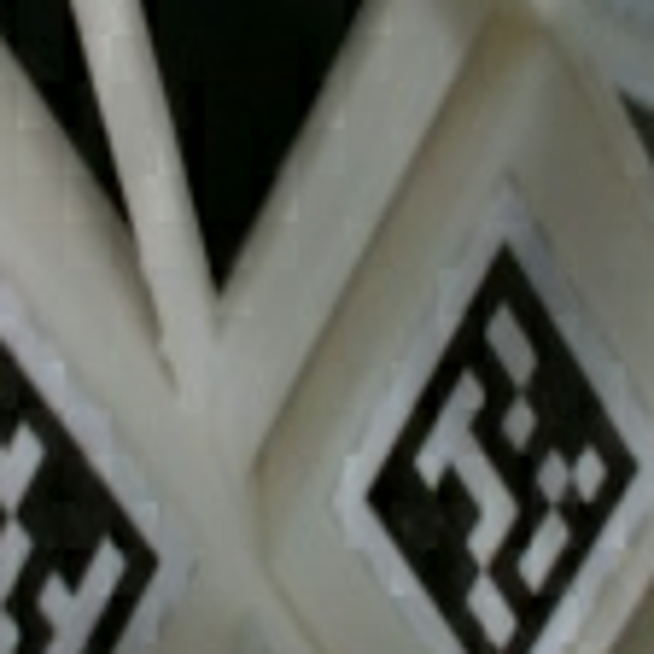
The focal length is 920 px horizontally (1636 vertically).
Please report the distance between the lens and the point at [67, 581]. Answer in a sentence. The camera is 9.4 centimetres from the point at [67, 581].
Please report the distance between the lens and the point at [125, 154]. Answer in a sentence. The camera is 9.8 centimetres from the point at [125, 154].
Please report the distance between the lens and the point at [207, 610]. Answer in a sentence. The camera is 9.6 centimetres from the point at [207, 610].
Please report the distance between the lens and the point at [470, 475]. Answer in a sentence. The camera is 9.7 centimetres from the point at [470, 475].
Please report the distance between the lens and the point at [20, 499]. Answer in a sentence. The camera is 9.2 centimetres from the point at [20, 499].
Please report the distance between the lens and the point at [610, 178]. Answer in a sentence. The camera is 9.3 centimetres from the point at [610, 178].
distance from camera to the point at [341, 557]? Tell me briefly. Roughly 9.7 centimetres from the viewpoint.
Based on this photo, what's the distance between the point at [20, 499] and the point at [341, 557]? Tell me briefly. Approximately 3.3 centimetres.
